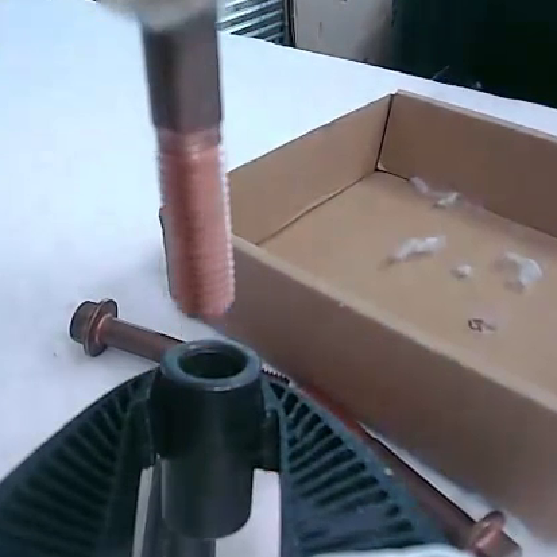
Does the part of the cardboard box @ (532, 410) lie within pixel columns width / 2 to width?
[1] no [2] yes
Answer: 2
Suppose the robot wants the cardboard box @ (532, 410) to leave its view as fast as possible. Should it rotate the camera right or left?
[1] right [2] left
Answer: 2
